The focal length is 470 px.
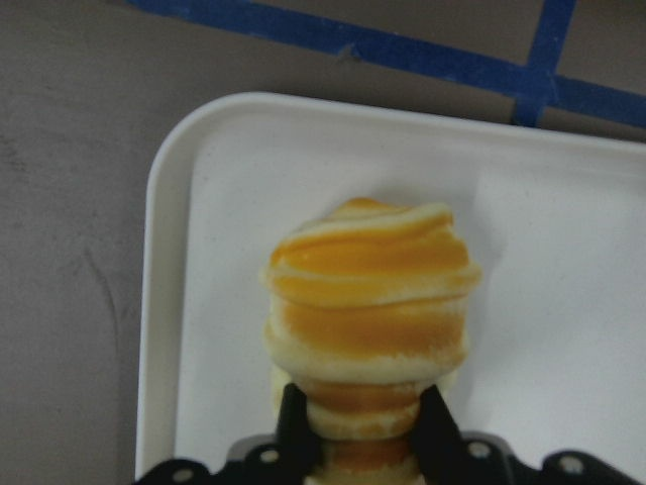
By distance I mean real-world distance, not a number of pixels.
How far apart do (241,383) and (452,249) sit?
0.09 meters

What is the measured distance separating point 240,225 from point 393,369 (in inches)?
2.68

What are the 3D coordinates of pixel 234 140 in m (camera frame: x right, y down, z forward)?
(-0.030, -0.032, 0.150)

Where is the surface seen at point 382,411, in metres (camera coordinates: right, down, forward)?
(0.015, 0.048, 0.130)

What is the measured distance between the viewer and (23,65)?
0.15 meters

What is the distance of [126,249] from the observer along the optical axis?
0.16 metres

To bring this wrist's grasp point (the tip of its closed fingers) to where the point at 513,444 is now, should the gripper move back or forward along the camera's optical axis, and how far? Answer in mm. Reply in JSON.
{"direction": "forward", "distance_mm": 19}

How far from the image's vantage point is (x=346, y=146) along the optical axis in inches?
5.94

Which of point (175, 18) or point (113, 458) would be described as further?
point (113, 458)

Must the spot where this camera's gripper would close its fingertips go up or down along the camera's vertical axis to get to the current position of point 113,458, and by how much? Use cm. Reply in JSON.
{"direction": "down", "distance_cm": 2.4}

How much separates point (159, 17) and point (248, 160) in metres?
0.05

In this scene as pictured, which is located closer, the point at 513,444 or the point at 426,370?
the point at 426,370

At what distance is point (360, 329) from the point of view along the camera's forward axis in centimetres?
13.3

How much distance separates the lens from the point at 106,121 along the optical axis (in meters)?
0.15

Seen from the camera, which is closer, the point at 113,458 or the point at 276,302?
the point at 276,302

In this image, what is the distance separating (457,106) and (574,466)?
10.6 cm

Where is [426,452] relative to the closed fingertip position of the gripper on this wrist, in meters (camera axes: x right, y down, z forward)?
(0.015, -0.003, -0.035)

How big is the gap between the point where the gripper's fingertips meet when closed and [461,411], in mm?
42

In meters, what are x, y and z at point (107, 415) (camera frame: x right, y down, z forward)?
(-0.083, 0.066, 0.174)

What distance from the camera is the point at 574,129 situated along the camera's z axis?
6.06 inches

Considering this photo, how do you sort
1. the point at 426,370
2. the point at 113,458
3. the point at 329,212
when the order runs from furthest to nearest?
the point at 113,458 → the point at 329,212 → the point at 426,370

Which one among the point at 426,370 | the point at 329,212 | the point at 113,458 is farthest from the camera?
the point at 113,458

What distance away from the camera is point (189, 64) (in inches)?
5.78

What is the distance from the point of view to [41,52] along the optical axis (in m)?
0.14

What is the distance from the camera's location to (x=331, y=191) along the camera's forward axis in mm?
155

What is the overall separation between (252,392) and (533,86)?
0.468 feet
